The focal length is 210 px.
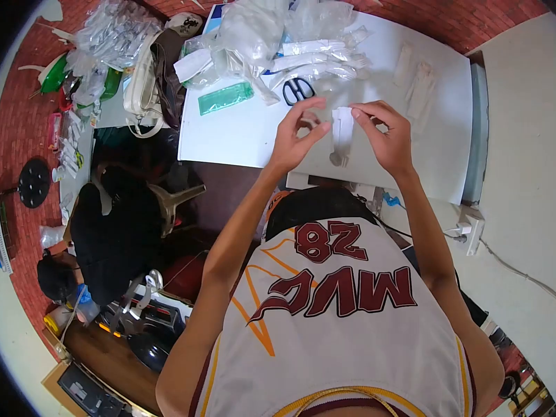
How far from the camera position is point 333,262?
0.298 meters

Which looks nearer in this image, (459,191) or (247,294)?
(247,294)

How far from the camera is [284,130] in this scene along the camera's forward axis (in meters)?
0.363

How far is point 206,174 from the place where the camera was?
57.02 inches

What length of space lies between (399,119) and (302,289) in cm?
29.1

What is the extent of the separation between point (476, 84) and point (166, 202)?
1536 mm

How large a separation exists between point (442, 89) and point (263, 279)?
758 millimetres

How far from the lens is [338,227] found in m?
0.379

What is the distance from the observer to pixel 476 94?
1.382ft

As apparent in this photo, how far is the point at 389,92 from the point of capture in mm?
481

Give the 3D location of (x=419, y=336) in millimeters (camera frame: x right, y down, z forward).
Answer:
(134, 126, 145)

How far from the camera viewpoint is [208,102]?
546 millimetres

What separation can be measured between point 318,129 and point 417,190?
199 millimetres

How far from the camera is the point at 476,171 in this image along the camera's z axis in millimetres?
497

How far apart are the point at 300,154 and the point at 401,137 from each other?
17.2 centimetres

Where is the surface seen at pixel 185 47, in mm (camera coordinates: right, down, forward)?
(-290, -483, 462)

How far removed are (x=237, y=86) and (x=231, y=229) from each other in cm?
40.5

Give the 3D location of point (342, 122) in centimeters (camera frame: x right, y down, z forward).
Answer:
(11.3, -15.2, 34.5)

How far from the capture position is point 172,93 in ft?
1.882
